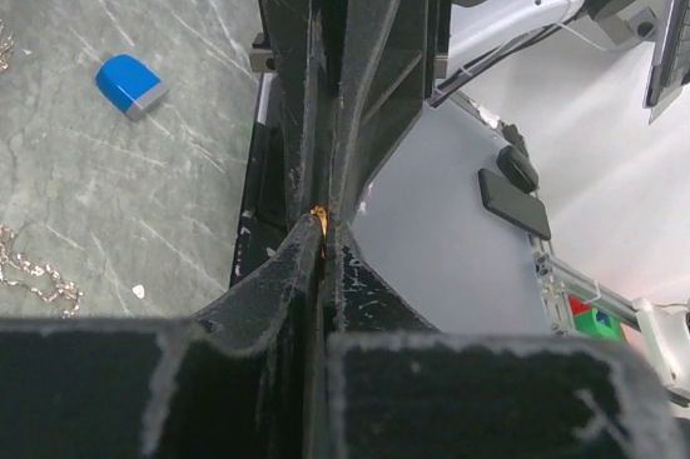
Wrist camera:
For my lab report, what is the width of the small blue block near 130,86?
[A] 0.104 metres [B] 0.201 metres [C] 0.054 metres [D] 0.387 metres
C
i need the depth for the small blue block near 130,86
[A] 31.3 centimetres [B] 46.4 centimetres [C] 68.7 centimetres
B
